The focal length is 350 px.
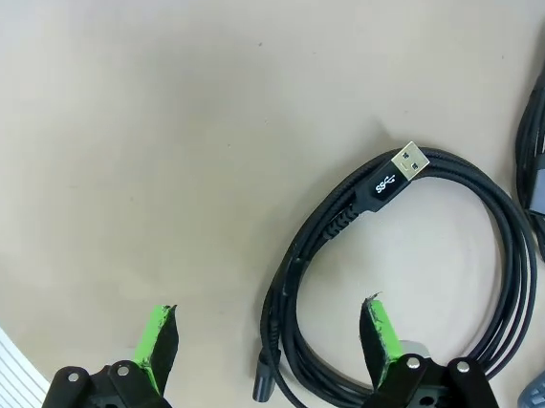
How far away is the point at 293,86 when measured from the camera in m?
0.158

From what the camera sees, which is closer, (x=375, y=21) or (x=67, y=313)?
(x=375, y=21)

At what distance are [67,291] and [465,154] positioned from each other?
9.51 inches

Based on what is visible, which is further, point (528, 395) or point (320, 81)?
point (528, 395)

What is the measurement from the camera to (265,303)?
0.171 m

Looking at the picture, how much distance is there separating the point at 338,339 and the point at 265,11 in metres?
0.180

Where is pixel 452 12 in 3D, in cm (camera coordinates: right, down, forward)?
(9.7, -10.4, 14.9)

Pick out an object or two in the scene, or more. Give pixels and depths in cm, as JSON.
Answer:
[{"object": "silver USB plug", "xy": [411, 161], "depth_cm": 13.8}]

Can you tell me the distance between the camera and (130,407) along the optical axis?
77mm

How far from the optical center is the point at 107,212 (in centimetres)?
16.9

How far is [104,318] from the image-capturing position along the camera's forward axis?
0.183 m

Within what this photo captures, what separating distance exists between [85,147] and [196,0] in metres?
0.094

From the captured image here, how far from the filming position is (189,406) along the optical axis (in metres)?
0.198

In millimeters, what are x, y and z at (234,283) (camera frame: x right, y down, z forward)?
(-20, 42, 178)

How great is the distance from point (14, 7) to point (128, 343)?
0.220 m

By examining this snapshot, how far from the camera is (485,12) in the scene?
14.9 cm

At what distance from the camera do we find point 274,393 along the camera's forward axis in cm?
19.5

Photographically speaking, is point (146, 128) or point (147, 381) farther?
point (146, 128)
